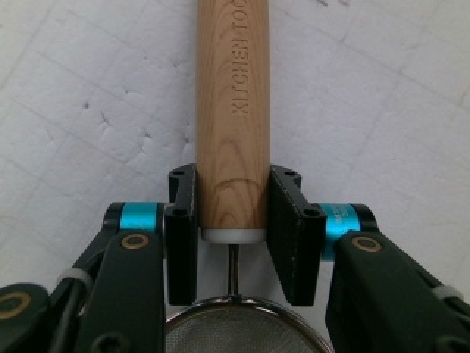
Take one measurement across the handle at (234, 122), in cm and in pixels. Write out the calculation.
True size ≈ 1.9 cm
Edges: (197, 122), (269, 122)
Size in pixels = 269 - 197 = 72 px
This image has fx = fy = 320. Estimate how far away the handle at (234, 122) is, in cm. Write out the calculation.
Depth = focal length · true size / size in pixels = 320 · 1.9 / 72 = 8.4 cm
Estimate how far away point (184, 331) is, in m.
0.090
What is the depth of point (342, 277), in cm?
6.6
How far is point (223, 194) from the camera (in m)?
0.081
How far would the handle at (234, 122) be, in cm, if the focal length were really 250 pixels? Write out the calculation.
Depth = focal length · true size / size in pixels = 250 · 1.9 / 72 = 6.6 cm
